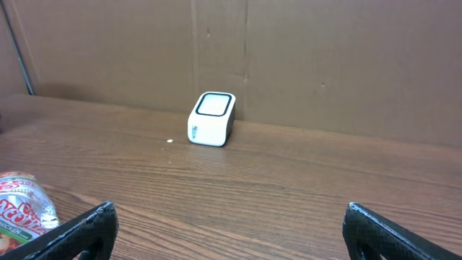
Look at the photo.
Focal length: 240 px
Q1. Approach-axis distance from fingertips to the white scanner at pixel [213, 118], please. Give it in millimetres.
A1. To be level with the white scanner at pixel [213, 118], the gripper must still advance 400 millimetres.

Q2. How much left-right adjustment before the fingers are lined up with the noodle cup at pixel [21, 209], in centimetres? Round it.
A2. Measured sideways from the fingers, the position of the noodle cup at pixel [21, 209] is 21 centimetres to the left.

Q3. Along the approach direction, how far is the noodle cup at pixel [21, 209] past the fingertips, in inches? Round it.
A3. Only counting the approach direction, the noodle cup at pixel [21, 209] is forward of the fingertip plane by 4 inches.

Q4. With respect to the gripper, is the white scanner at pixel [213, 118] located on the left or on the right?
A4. Horizontally, the white scanner at pixel [213, 118] is offset from the gripper to the left.

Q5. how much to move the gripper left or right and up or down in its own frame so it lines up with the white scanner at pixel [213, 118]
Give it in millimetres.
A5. The alignment correction needed for the white scanner at pixel [213, 118] in the tool frame is 37 millimetres to the left and 120 millimetres down.

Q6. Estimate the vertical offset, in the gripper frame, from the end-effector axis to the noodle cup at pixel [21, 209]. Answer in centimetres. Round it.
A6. The up/down move of the end effector in its own frame that lines it up with the noodle cup at pixel [21, 209] is 10 centimetres down.

